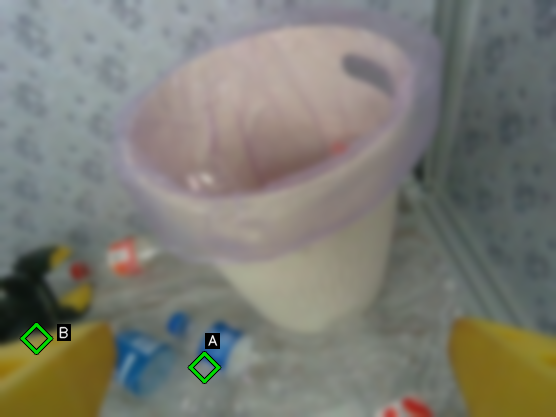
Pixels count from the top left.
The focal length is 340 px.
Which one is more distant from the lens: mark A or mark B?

mark A

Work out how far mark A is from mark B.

about 0.389 m

